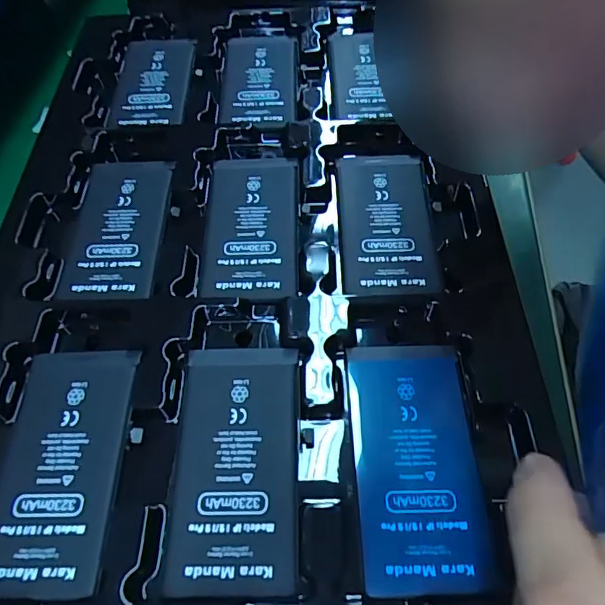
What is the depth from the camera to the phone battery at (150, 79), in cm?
28.9
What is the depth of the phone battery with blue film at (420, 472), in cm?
17.2
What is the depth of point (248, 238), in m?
0.230
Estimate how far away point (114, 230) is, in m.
0.230
